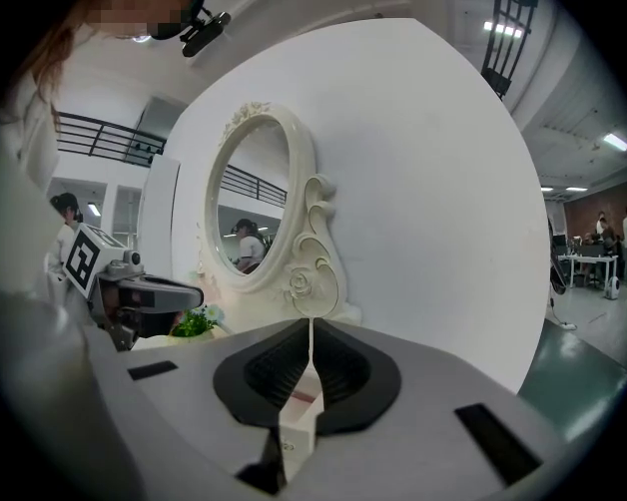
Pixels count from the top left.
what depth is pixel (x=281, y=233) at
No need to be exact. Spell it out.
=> thirty-four centimetres
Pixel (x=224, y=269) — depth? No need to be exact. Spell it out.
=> forty-nine centimetres
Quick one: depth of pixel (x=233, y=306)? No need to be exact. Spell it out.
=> forty-five centimetres
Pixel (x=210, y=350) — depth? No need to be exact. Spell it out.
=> five centimetres
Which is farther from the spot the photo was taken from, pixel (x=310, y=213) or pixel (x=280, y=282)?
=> pixel (x=280, y=282)
